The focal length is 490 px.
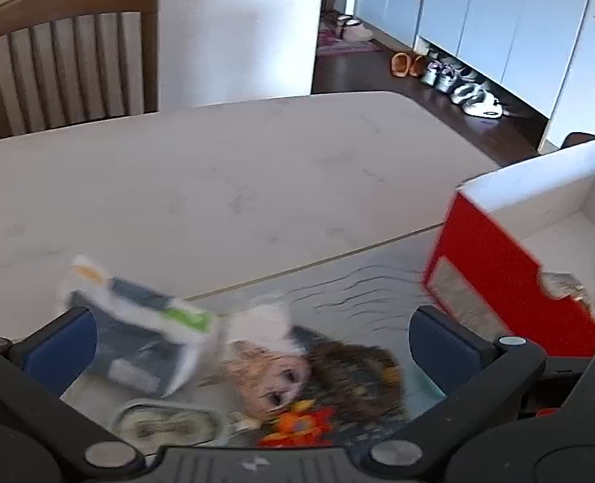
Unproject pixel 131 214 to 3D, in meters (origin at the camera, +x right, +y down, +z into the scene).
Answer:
(-0.159, -0.024, 0.449)

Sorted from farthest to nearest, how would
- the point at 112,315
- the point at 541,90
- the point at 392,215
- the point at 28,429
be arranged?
1. the point at 541,90
2. the point at 392,215
3. the point at 112,315
4. the point at 28,429

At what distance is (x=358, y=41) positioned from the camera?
2.81 metres

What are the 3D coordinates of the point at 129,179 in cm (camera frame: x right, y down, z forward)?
(-17.5, -6.4, 48.7)

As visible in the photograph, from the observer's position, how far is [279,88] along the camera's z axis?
4.793 feet

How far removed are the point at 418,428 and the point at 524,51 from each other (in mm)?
2362

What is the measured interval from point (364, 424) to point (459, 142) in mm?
429

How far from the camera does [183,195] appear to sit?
1.572 feet

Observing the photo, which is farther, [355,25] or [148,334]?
[355,25]

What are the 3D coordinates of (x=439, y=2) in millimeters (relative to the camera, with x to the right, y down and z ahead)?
(796, -1261, 2330)

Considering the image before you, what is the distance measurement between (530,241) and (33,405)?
508mm

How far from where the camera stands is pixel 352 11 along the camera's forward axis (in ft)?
9.80

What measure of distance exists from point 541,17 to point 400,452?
7.578 ft

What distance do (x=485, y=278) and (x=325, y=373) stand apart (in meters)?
0.14

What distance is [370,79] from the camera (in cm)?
250.6

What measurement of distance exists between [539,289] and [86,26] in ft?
3.60

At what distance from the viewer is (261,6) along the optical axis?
4.077ft

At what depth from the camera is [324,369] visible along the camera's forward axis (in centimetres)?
34.1

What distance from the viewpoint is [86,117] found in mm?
1135

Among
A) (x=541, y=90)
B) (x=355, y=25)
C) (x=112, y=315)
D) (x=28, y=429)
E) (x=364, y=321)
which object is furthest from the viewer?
(x=355, y=25)

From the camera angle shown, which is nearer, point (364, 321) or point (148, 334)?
point (148, 334)

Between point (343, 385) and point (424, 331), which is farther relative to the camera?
point (343, 385)

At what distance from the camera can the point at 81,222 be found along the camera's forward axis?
1.418 ft
